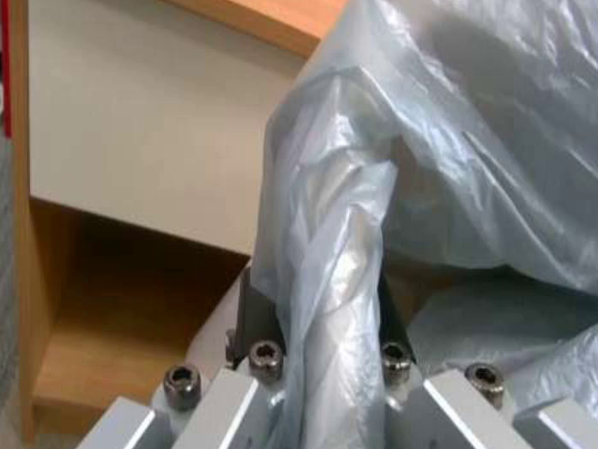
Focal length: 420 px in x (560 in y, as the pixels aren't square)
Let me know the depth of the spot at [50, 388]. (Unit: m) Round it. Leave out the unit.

0.45

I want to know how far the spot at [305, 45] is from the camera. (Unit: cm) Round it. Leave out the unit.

29

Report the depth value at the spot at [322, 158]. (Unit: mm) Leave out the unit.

124

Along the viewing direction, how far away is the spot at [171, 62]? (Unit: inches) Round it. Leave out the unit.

12

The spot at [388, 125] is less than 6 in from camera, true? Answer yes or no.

yes

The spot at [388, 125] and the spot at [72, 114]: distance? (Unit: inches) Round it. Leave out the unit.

10

